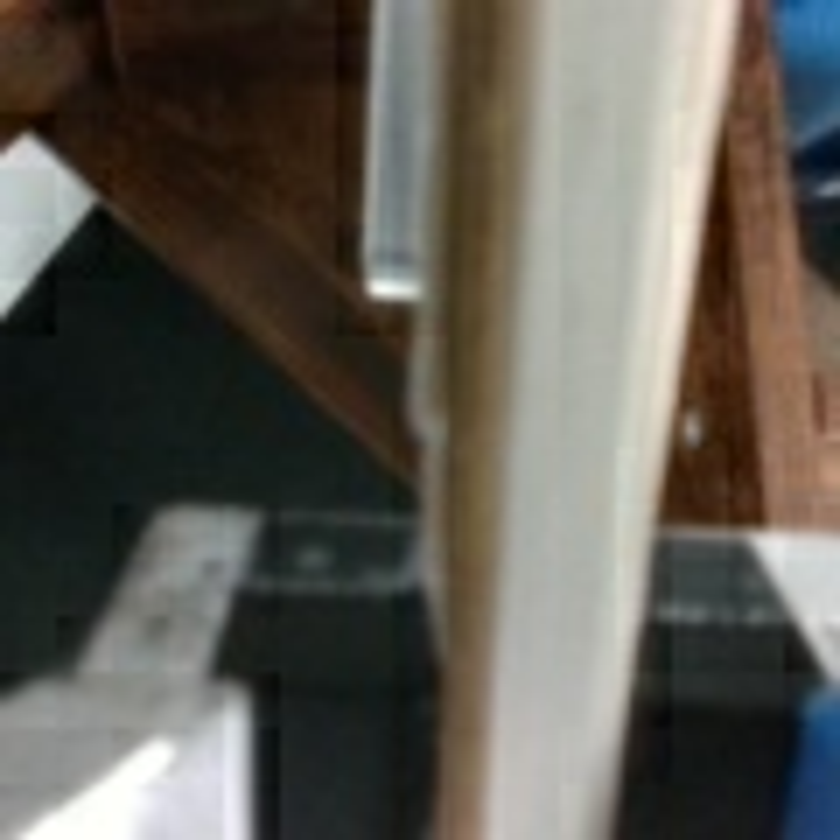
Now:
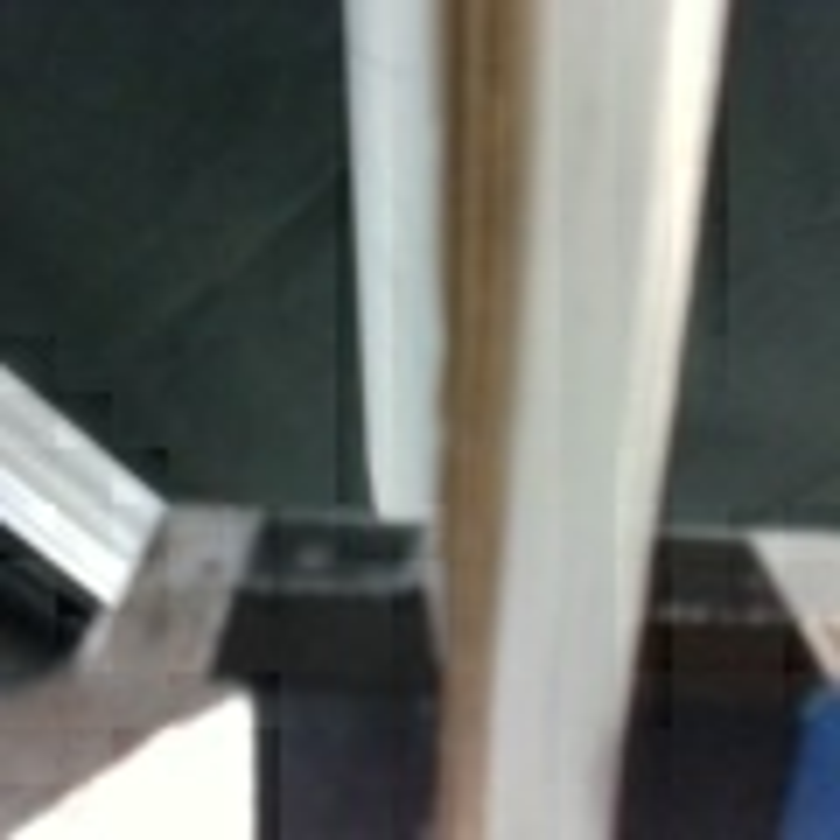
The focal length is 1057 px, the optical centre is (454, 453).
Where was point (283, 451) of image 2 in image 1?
out of view
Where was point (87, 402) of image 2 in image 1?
out of view
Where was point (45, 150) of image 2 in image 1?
out of view
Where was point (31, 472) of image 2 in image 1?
out of view
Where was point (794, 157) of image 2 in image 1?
out of view
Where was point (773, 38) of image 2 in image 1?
out of view
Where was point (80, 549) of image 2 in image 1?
out of view
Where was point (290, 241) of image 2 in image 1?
out of view
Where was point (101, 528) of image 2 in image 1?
out of view
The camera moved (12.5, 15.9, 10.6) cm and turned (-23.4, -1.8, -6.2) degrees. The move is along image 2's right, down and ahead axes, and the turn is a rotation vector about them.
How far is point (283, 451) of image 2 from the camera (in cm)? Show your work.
In image 1: out of view, so can't triangulate
Estimated depth ≈ 70.6 cm
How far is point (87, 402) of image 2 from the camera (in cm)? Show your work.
In image 1: out of view, so can't triangulate
Estimated depth ≈ 69.8 cm
